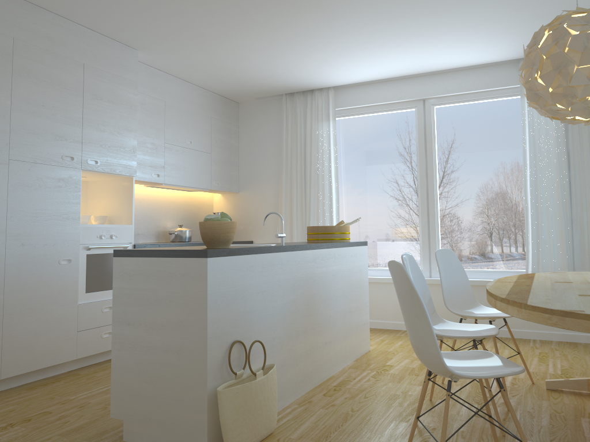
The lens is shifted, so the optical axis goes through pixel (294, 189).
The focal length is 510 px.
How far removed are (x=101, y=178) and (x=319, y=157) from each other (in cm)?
241

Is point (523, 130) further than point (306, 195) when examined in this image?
No

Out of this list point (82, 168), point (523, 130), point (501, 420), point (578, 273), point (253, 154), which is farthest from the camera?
point (253, 154)

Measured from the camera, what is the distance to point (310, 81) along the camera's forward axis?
18.5ft

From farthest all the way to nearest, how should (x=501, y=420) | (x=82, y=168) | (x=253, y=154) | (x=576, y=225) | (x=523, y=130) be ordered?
(x=253, y=154)
(x=523, y=130)
(x=576, y=225)
(x=82, y=168)
(x=501, y=420)

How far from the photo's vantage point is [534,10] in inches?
153

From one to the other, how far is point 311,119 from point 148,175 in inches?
79.7

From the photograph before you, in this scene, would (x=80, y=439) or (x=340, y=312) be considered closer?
(x=80, y=439)

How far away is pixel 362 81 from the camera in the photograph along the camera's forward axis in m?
5.66

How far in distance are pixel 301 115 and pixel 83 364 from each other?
349 centimetres

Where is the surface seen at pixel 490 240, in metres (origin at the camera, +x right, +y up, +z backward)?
(1.97, -0.52, -5.15)

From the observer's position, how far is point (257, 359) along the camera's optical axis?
2.76 m

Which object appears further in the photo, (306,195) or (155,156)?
(306,195)

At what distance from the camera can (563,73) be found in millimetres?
2582

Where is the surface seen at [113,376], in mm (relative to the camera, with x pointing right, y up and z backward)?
(-925, -957, -2603)

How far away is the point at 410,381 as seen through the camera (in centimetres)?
351

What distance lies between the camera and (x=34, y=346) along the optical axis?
3.55m

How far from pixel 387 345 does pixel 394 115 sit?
97.9 inches

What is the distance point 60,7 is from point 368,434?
3.52m

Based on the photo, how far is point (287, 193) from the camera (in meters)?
6.03

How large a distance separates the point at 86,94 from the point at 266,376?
273 centimetres

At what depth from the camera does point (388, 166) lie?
18.6ft

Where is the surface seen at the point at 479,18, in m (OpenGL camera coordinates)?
(1.46, 1.35, -4.03)
